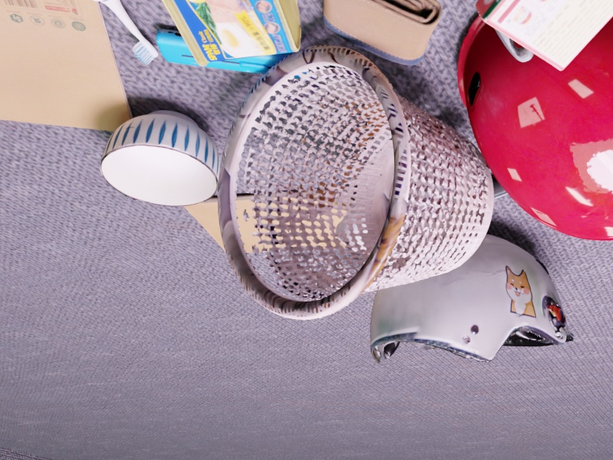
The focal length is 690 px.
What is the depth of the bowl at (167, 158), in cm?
71.4
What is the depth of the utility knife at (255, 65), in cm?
62.7
